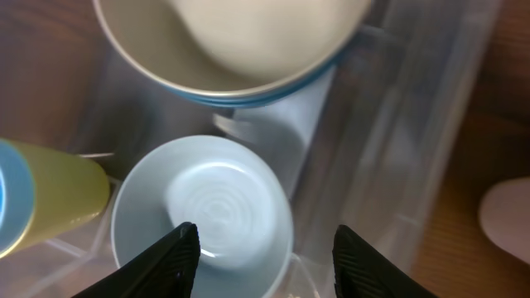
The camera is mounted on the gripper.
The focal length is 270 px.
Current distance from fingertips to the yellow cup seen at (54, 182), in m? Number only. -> 0.158
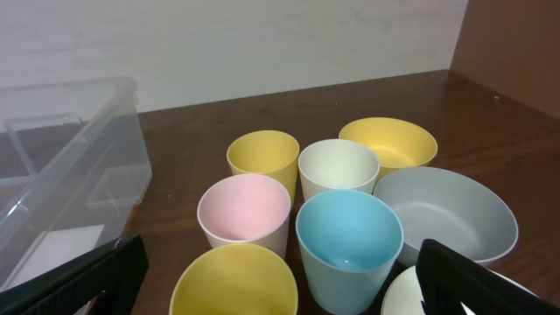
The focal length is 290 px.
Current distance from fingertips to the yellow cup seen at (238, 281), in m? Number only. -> 0.134
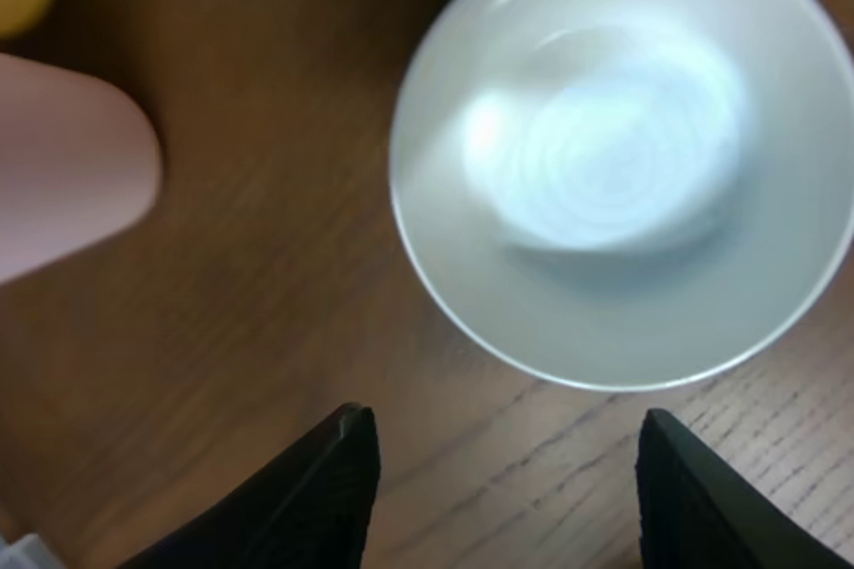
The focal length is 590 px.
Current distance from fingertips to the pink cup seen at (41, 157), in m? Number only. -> 0.148
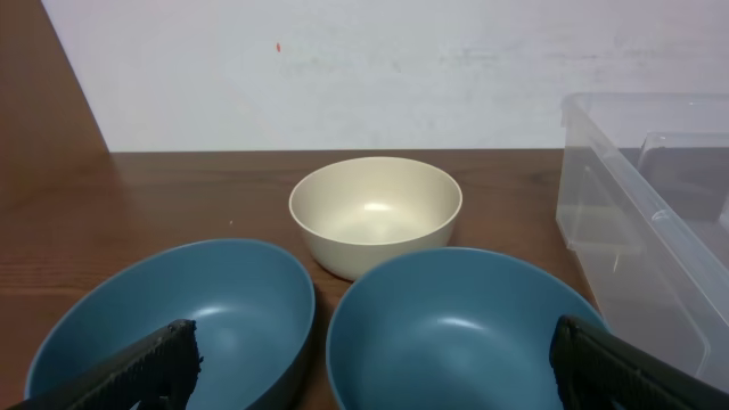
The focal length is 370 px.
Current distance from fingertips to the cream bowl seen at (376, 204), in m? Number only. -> 0.358
